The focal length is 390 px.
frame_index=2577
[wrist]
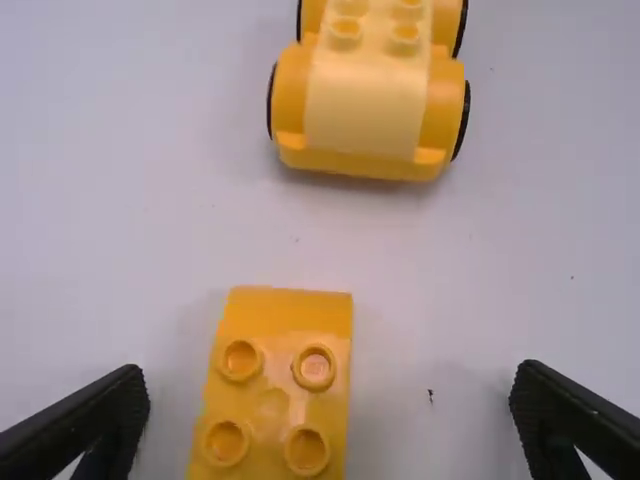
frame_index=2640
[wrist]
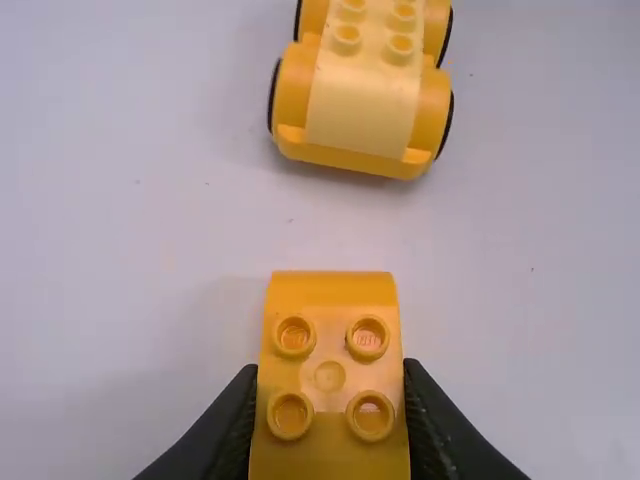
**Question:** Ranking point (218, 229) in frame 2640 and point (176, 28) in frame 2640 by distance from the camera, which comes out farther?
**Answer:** Point (176, 28) in frame 2640 is more distant.

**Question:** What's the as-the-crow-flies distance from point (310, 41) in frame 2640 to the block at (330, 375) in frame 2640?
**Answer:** Somewhere around 106 mm.

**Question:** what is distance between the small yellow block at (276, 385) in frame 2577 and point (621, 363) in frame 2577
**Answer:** About 95 mm, straight-line.

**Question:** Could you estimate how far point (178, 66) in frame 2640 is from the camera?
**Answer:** Around 161 mm.

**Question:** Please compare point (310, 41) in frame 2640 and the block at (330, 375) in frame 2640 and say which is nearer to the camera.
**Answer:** Closer: the block at (330, 375) in frame 2640

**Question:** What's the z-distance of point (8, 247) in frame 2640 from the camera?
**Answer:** It's 121 mm away.

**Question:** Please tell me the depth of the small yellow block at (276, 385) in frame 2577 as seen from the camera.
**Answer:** Roughly 81 mm from the viewpoint.

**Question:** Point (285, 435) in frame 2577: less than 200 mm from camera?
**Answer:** Yes

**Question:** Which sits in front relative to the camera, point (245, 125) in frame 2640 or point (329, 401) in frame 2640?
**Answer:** That's point (329, 401) in frame 2640.

